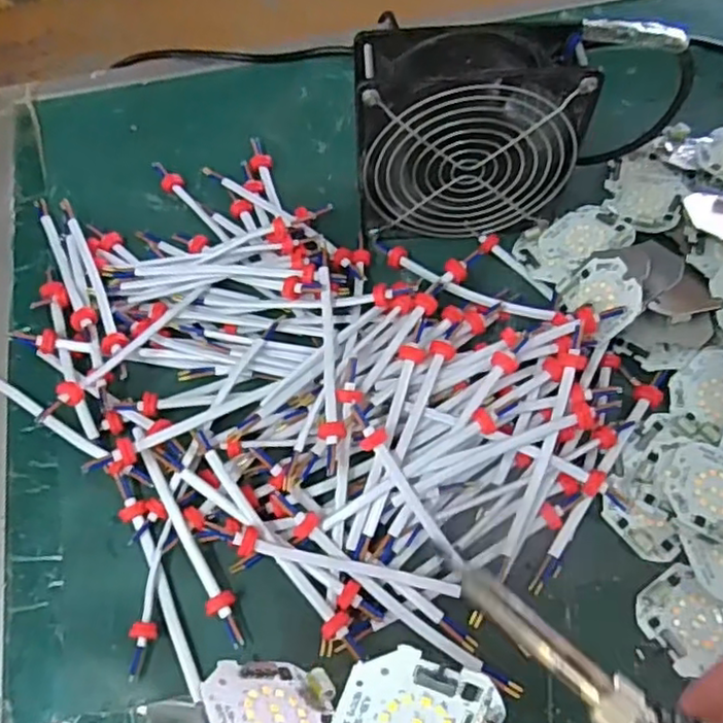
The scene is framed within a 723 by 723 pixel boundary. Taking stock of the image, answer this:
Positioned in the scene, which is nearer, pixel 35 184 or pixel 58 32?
pixel 35 184

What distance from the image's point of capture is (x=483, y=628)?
31.2cm

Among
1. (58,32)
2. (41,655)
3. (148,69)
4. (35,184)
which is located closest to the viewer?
(41,655)

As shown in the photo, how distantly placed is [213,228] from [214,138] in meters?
0.082

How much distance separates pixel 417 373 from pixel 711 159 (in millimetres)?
230

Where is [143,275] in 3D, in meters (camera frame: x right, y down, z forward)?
(-0.127, -0.050, 0.391)

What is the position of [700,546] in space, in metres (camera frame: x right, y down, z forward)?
(0.162, 0.088, 0.320)

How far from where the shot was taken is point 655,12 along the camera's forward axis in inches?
20.51

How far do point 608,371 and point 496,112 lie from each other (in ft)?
0.491

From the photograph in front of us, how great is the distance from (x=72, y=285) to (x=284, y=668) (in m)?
0.256

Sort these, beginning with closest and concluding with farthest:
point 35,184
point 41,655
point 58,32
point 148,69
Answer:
1. point 41,655
2. point 35,184
3. point 148,69
4. point 58,32

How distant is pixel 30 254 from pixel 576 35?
0.342 meters

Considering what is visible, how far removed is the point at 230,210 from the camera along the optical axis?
424mm

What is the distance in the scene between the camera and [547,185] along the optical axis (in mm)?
377

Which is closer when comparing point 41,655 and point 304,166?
point 41,655

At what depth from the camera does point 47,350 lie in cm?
37.0

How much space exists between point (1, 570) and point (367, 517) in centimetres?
18.3

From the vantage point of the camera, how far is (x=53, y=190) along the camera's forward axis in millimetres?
442

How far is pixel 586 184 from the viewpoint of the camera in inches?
17.35

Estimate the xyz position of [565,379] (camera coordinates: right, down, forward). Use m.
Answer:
(0.103, 0.009, 0.337)

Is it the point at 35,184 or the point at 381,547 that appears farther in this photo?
the point at 35,184

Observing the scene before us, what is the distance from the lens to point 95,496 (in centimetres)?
34.7

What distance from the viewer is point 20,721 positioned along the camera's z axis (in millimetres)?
301
